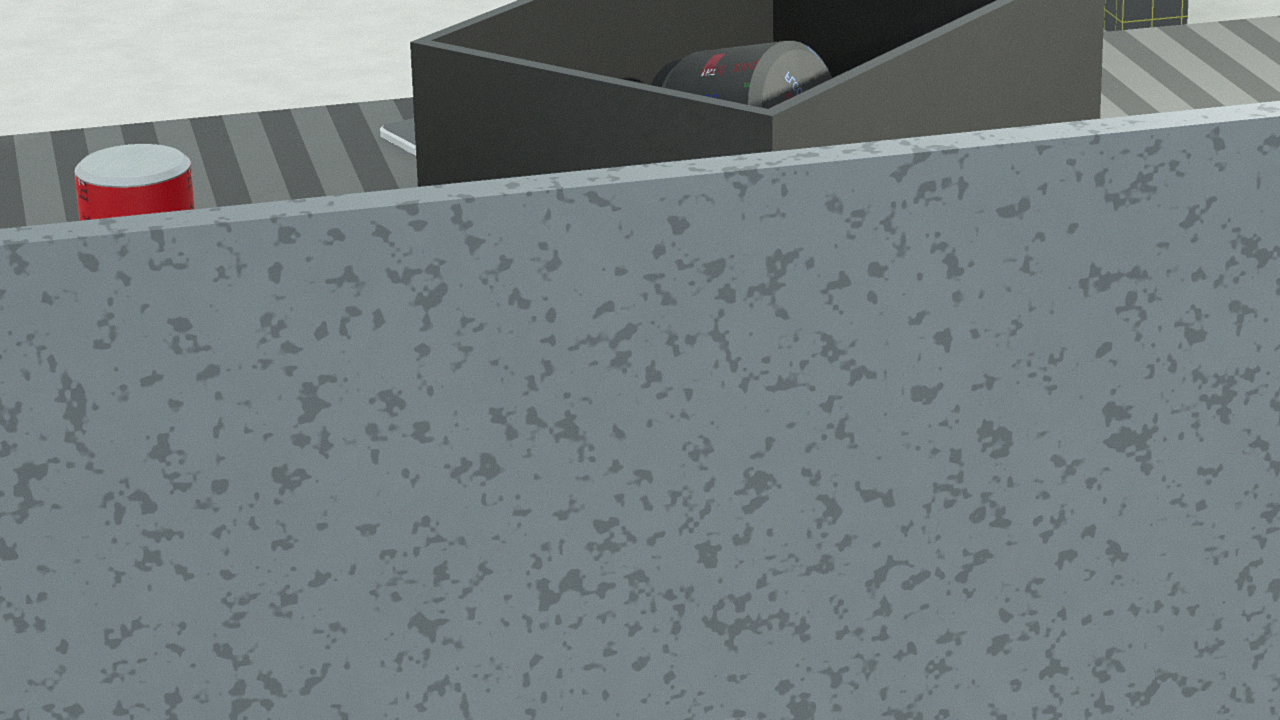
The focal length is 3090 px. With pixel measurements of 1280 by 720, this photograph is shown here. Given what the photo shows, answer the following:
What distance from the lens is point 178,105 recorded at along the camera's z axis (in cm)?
439.2

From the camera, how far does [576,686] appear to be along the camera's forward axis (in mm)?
1408

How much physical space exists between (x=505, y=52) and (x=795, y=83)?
18.1cm

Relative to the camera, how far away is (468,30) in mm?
1864

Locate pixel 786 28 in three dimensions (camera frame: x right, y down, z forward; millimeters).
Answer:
(101, -229, 2131)

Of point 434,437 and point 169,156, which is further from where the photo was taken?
point 169,156

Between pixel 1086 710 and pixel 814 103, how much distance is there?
41.4 cm

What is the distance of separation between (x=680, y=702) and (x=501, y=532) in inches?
4.98

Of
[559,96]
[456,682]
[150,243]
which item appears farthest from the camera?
[559,96]

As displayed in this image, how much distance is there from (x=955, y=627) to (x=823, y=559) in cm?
7.8

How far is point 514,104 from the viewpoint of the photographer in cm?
180.2

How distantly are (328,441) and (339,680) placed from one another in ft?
0.384

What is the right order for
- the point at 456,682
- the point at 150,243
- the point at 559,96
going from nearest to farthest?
the point at 150,243 < the point at 456,682 < the point at 559,96

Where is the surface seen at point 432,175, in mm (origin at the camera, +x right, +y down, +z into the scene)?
(-125, -111, 1861)

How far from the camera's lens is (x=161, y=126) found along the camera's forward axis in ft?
7.860

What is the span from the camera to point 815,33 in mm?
2117

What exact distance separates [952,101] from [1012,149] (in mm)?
499

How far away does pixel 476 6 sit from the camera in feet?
15.796

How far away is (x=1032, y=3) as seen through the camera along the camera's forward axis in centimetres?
190.5

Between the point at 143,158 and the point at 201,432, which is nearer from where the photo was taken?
the point at 201,432

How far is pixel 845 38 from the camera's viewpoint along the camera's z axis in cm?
210.4

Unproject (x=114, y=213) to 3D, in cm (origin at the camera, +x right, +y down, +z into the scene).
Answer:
(-33.4, -9.3, 196.1)
